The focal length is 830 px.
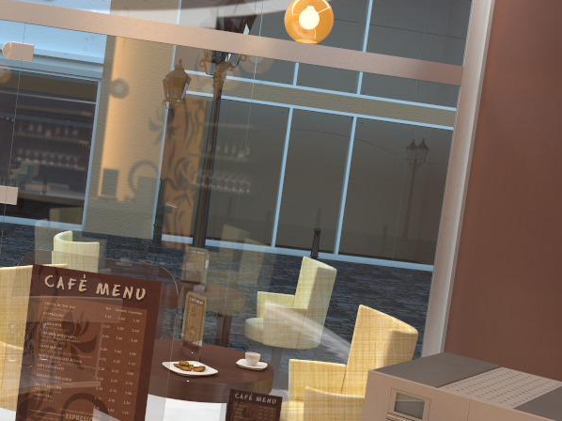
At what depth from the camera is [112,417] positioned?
1255 mm

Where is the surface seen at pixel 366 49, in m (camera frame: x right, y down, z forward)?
(0.61, -1.17, 6.15)

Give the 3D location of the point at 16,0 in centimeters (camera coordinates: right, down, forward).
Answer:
(-182, -145, 563)

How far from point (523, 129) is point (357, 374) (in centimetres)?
205

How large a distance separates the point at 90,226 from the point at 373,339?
7.56 feet

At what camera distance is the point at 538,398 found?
1.05m

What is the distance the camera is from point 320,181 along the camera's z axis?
6150mm

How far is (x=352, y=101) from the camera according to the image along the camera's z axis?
242 inches

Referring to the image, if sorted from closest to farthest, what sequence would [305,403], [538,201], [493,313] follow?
[305,403]
[538,201]
[493,313]

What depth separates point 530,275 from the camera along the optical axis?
5.23m

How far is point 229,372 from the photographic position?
4.10 meters

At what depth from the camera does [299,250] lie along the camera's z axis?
6.15 metres

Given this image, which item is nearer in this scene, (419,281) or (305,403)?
(305,403)

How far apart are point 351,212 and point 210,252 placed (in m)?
1.08

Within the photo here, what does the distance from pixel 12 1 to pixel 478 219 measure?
11.8ft

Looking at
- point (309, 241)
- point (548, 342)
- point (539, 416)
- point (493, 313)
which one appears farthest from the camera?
point (309, 241)

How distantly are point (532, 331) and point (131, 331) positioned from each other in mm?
4272

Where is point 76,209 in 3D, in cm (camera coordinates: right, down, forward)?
(-145, -1, 581)

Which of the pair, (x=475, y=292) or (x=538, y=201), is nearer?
(x=538, y=201)

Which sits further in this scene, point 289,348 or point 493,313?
point 289,348

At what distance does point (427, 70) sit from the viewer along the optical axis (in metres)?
6.24

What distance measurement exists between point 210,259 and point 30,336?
478cm

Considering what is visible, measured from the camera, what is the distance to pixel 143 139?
5875 millimetres
